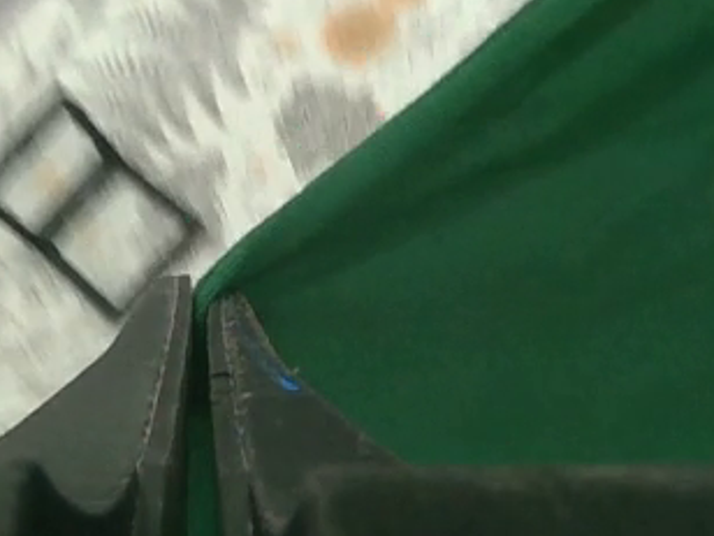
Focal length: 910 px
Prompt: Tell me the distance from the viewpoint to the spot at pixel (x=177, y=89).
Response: 19.9 in

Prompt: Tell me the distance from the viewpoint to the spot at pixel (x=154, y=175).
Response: 19.3 in

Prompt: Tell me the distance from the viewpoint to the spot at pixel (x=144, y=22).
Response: 20.6 in

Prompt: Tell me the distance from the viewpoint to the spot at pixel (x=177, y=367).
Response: 4.1 in

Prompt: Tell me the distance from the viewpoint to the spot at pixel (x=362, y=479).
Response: 1.4 in

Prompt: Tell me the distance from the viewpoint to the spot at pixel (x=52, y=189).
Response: 19.2 in

